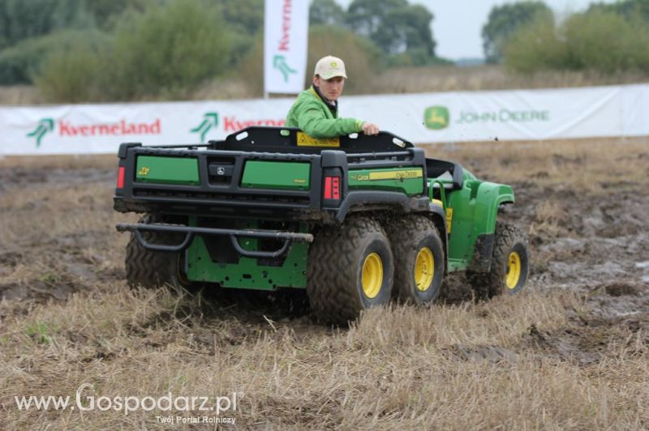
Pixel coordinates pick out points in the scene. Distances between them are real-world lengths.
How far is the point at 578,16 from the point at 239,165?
3204 cm

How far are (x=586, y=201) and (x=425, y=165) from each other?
7.75 m

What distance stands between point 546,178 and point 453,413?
1328cm

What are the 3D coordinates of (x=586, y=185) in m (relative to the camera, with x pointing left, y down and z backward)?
(-4.09, -0.46, -16.64)

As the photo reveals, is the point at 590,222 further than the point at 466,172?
Yes

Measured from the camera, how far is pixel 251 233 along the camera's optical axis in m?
7.22

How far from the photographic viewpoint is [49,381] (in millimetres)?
5797

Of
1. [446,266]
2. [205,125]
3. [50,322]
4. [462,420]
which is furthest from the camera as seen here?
[205,125]

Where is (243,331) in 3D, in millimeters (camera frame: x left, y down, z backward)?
(557, 803, -7375)

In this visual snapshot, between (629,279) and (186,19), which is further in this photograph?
(186,19)

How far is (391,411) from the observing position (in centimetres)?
527

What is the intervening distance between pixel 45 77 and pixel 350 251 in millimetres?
31575

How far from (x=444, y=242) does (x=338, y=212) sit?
1885 millimetres

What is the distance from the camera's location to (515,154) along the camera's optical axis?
73.7 feet

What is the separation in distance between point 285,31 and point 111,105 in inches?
198

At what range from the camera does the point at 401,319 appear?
7121 mm

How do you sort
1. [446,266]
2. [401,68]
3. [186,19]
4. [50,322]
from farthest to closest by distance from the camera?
[401,68]
[186,19]
[446,266]
[50,322]

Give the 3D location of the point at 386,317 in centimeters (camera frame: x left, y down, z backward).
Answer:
(-42, 69, -716)

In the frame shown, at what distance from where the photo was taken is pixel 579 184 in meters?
16.9

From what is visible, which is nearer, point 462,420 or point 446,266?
point 462,420

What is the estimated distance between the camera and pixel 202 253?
7938 mm

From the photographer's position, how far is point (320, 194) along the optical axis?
23.2ft

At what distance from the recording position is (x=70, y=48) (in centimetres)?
4594
